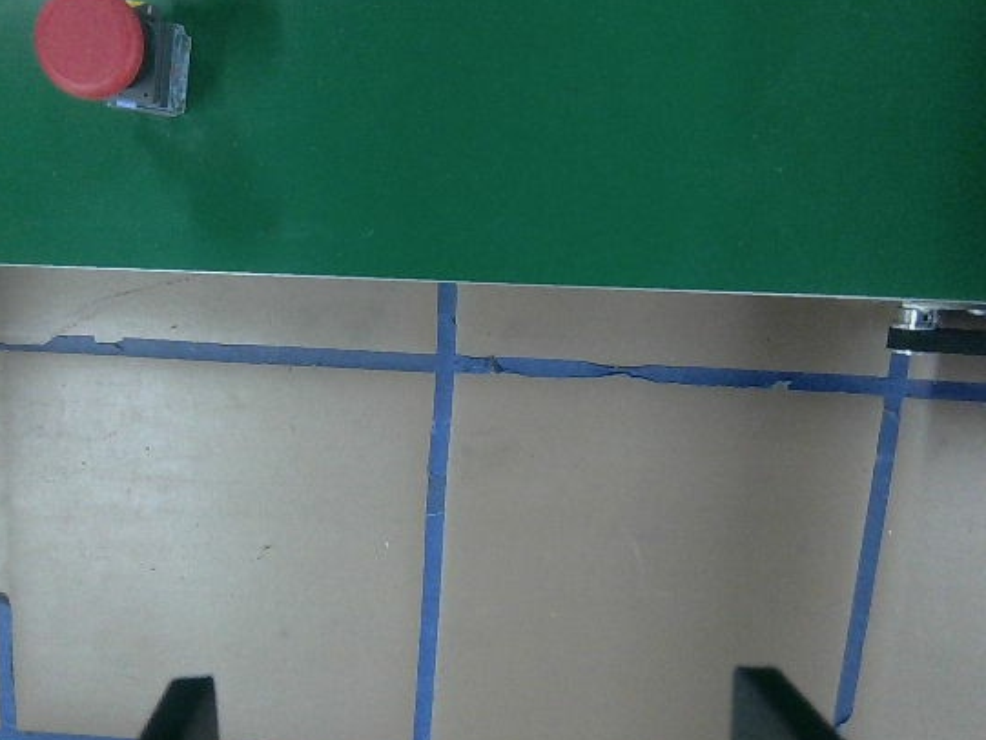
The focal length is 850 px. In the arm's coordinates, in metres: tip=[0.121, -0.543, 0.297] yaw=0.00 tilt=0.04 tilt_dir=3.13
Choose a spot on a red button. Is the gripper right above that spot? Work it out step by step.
Red button: pixel (95, 42)
Going straight down, the gripper lands at: (454, 429)
Error right in the image: about -0.127 m
Error up in the image: about 0.168 m
Image right, in the arm's axes = (cos(yaw), sin(yaw)) = (cos(0.00), sin(0.00)) = (1.000, 0.000)
Image up, in the arm's axes = (-sin(yaw), cos(yaw)) = (0.000, 1.000)
Move = error right * image right + error up * image up = -0.127 * (1.000, 0.000) + 0.168 * (0.000, 1.000) = (-0.127, 0.168) m
Goal = tip + move = (0.121, -0.543) + (-0.127, 0.168) = (-0.006, -0.375) m
Length of the move = sqrt((-0.127)^2 + 0.168^2) = 0.211 m
Lined up (within 0.02 m)? 0.211 >= 0.02, so no
